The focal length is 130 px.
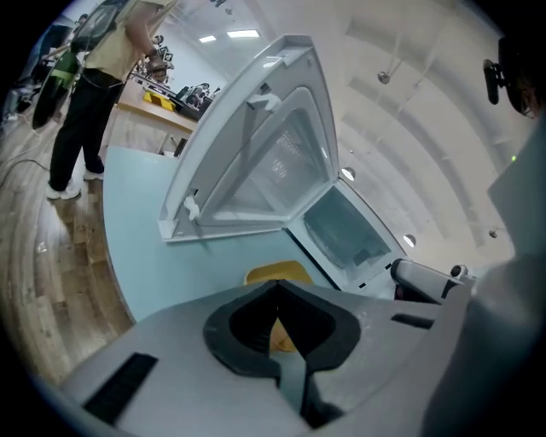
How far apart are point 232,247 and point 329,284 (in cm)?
36.2

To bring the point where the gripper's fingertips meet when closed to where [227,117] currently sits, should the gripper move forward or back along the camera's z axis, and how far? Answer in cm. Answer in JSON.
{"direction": "back", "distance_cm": 3.2}

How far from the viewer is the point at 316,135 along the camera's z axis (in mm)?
150

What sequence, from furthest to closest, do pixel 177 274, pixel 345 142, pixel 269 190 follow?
pixel 345 142 → pixel 269 190 → pixel 177 274

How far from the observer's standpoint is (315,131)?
14.1 centimetres

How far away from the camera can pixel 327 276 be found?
1.383 feet

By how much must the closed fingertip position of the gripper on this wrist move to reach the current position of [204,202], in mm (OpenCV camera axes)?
(-82, -71, 17)

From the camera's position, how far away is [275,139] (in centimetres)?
12.8

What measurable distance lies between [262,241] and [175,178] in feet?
0.76

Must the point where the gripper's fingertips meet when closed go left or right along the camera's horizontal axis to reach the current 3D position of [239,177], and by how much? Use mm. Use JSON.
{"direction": "left", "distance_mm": 46}

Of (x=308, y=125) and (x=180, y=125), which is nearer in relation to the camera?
(x=308, y=125)

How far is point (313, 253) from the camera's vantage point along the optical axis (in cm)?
40.7

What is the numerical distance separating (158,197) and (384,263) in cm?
58.5

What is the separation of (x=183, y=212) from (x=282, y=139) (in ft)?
0.45

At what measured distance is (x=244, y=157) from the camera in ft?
0.38

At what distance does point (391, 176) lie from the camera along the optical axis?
3.76m

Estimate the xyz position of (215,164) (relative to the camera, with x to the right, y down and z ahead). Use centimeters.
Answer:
(-5.1, -4.8, 10.2)

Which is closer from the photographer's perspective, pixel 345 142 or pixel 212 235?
pixel 212 235

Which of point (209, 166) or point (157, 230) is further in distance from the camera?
point (157, 230)

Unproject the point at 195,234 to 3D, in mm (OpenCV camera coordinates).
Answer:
(-105, 21, 159)

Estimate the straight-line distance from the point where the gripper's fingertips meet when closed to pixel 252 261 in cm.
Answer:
13.7

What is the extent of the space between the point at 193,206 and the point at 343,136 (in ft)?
20.76

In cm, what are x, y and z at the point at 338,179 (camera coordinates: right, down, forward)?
(19.9, -12.1, 36.5)

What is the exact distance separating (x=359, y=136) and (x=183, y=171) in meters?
5.73

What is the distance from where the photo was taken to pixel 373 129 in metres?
3.02

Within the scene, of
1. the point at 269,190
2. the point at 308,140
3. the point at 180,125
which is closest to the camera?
the point at 308,140

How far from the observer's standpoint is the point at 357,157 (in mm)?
4776
